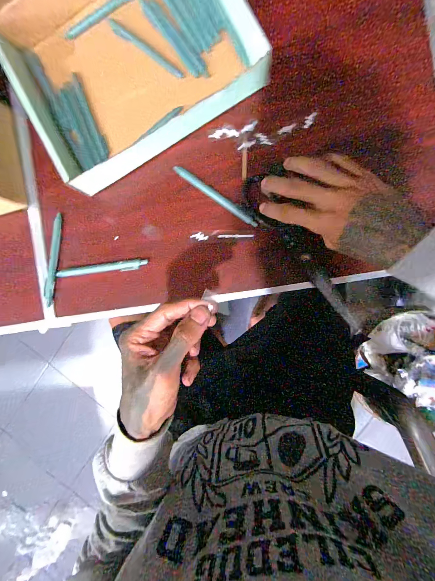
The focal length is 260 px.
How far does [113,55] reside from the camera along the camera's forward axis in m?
0.37

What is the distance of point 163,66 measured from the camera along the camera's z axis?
36.3cm

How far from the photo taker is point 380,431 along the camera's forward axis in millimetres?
445

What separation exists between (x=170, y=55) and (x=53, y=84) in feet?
0.56

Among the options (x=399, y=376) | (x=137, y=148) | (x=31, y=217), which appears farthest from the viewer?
(x=399, y=376)

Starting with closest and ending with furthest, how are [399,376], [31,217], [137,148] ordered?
1. [137,148]
2. [31,217]
3. [399,376]

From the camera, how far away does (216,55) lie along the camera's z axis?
34.9 centimetres

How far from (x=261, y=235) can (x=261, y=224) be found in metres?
0.01

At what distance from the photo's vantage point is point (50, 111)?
35.5 cm

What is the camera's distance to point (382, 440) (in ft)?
1.45

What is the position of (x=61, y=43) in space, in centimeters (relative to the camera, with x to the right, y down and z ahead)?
(-22.1, -35.0, 36.2)

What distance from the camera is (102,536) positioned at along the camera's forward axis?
28.1 cm

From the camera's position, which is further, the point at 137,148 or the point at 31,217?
the point at 31,217

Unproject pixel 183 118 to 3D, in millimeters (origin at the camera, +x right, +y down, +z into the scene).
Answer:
(-46, -236, 350)

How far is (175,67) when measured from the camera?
361 millimetres

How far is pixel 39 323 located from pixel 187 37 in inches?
18.71

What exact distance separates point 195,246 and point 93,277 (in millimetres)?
159

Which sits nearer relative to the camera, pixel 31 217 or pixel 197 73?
pixel 197 73

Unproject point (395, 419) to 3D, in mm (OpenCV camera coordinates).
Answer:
(299, 217, 431)

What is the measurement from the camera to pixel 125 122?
37.3cm

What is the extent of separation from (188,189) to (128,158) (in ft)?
0.30

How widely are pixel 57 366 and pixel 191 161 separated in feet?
1.31
